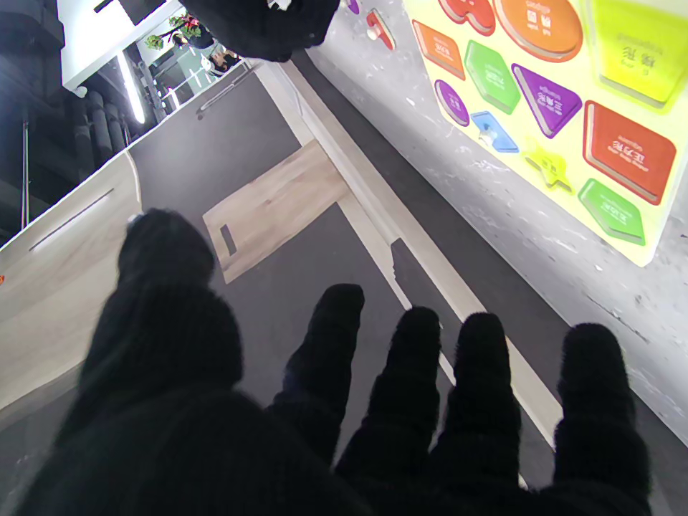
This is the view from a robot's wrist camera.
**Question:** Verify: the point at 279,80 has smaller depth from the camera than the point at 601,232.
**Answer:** no

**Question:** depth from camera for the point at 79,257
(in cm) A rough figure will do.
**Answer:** roughly 99 cm

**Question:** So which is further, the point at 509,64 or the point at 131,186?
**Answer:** the point at 131,186

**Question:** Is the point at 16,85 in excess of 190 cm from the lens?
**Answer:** yes

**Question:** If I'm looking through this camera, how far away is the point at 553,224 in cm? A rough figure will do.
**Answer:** roughly 31 cm

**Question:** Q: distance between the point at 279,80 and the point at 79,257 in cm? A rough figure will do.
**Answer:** roughly 68 cm

